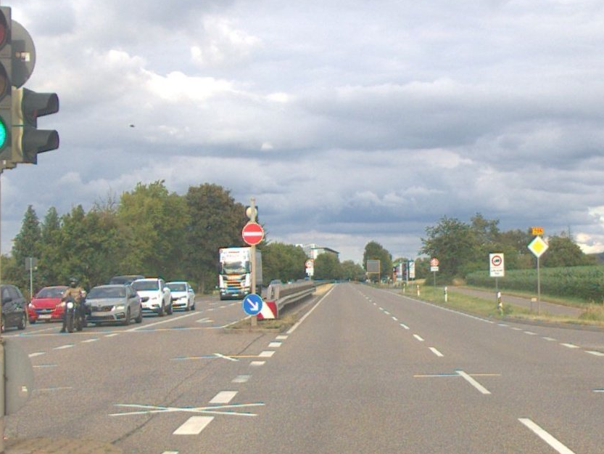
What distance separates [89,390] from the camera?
54.9 feet

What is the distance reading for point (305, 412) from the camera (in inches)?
539

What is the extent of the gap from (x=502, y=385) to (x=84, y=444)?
8.80 metres

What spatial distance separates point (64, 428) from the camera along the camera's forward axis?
39.8 ft

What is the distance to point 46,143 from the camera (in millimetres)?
9191

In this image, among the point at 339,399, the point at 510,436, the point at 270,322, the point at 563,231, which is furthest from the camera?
the point at 563,231

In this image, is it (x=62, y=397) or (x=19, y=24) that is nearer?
(x=19, y=24)

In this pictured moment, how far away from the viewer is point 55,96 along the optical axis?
9377 millimetres

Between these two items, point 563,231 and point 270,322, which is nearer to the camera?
point 270,322

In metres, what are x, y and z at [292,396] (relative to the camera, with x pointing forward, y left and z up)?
(15.39, 0.13, -2.13)

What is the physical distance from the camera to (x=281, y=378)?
18.3 metres

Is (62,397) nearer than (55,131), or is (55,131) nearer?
(55,131)

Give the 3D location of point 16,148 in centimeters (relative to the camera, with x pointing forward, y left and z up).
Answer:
(929, 223, 58)

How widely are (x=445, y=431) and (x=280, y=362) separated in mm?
9967

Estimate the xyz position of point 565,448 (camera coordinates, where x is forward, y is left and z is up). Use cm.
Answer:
(1055, -241, -192)

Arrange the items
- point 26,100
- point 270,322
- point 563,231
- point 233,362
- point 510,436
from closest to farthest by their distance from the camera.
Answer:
point 26,100 < point 510,436 < point 233,362 < point 270,322 < point 563,231

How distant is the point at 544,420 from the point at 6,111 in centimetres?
678

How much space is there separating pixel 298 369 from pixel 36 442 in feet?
33.4

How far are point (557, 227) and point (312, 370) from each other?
26.2 metres

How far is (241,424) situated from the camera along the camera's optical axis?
12.5 metres

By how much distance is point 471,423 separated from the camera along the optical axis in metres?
12.7

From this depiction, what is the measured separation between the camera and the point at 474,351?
25034 mm

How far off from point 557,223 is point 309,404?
31.1 metres
